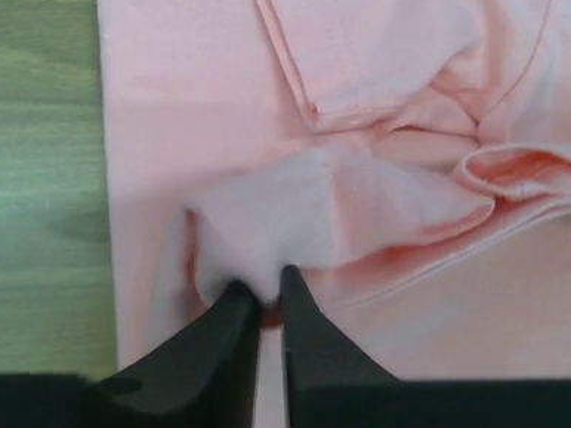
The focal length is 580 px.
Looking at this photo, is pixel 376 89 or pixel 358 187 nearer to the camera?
pixel 358 187

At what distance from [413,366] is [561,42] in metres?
0.14

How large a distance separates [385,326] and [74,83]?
143 millimetres

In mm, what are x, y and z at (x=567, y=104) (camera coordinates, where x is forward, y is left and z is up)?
(233, -115, 45)

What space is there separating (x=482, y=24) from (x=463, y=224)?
0.09 m

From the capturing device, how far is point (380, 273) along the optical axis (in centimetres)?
19.0

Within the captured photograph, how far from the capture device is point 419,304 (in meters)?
0.21

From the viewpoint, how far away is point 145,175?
20.9 centimetres

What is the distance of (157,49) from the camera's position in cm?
21.1

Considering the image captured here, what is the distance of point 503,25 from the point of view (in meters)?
0.23

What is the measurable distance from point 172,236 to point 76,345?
0.05 m

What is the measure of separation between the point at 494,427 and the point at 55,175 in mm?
196

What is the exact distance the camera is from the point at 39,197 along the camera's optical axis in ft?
0.66

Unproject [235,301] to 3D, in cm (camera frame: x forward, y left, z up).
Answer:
(11.6, 1.0, -1.7)

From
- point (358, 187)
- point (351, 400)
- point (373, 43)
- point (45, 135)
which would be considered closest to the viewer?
point (351, 400)

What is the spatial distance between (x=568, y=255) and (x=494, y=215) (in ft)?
0.15

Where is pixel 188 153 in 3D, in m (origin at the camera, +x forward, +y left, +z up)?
(0.213, 0.035, 0.022)

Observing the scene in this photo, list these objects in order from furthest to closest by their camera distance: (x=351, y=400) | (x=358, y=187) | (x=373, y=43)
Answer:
(x=373, y=43), (x=358, y=187), (x=351, y=400)

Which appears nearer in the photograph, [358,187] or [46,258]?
[358,187]

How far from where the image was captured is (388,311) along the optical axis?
213 mm

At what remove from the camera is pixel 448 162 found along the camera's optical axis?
23.1cm

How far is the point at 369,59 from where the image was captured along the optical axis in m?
0.22

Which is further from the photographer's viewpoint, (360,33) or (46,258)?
(360,33)
